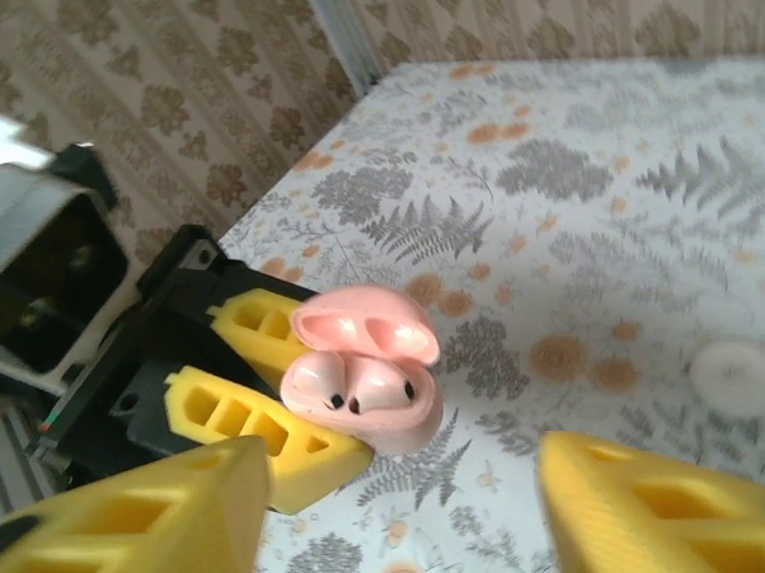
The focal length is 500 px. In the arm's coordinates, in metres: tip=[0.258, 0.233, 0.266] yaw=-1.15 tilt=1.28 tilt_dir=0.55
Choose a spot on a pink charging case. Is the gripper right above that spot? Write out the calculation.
Pink charging case: at (376, 402)
Spot straight below the gripper: below the picture
Offset right in the picture ≈ -0.018 m
Offset up in the picture ≈ 0.030 m
Picture right, in the arm's axes = (cos(yaw), sin(yaw)) = (cos(-1.15), sin(-1.15)) = (0.408, -0.913)
Picture up, in the arm's axes = (-sin(yaw), cos(yaw)) = (0.913, 0.408)
Move = offset right × picture right + offset up × picture up = -0.018 × (0.408, -0.913) + 0.030 × (0.913, 0.408) = (0.020, 0.029) m
Target = tip + move = (0.258, 0.233) + (0.020, 0.029) = (0.278, 0.262) m
Distance to move = √(0.020² + 0.029²) = 0.035 m
Lined up (within 0.02 m)? 0.035 ≥ 0.02, so no
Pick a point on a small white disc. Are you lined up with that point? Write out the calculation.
Small white disc: at (738, 375)
Spot straight below the gripper: below the picture
Offset right in the picture ≈ 0.124 m
Offset up in the picture ≈ 0.123 m
Picture right, in the arm's axes = (cos(yaw), sin(yaw)) = (cos(-1.15), sin(-1.15)) = (0.408, -0.913)
Picture up, in the arm's axes = (-sin(yaw), cos(yaw)) = (0.913, 0.408)
Move = offset right × picture right + offset up × picture up = 0.124 × (0.408, -0.913) + 0.123 × (0.913, 0.408) = (0.163, -0.063) m
Target = tip + move = (0.258, 0.233) + (0.163, -0.063) = (0.421, 0.170) m
Distance to move = √(0.163² + (-0.063)²) = 0.175 m
Lined up (within 0.02 m)? 0.175 ≥ 0.02, so no
